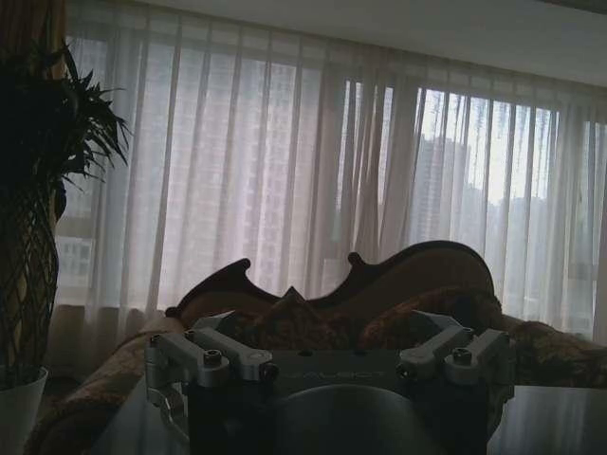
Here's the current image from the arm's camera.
<question>Depth-wise, which is further back, the spot at pixel [531, 191] or the spot at pixel [116, 237]? Tell me briefly.</question>
<answer>The spot at pixel [531, 191] lies farther out.</answer>
<question>I'm trying to tell which is farther from the camera, the spot at pixel [185, 184] or the spot at pixel [546, 92]. Tell me briefly.</question>
<answer>The spot at pixel [546, 92] is the more distant one.</answer>
<question>I want to know how far the spot at pixel [214, 263] is from the camera. Tell me briefly.</question>
<answer>Close to 7.6 feet.</answer>
<question>the depth at the spot at pixel [445, 189]? Tell me briefly.</question>
<answer>8.5 feet or so.</answer>
<question>What's the depth of the spot at pixel [352, 37] in this frame? Tell me briefly.</question>
<answer>Maybe 7.4 feet.</answer>
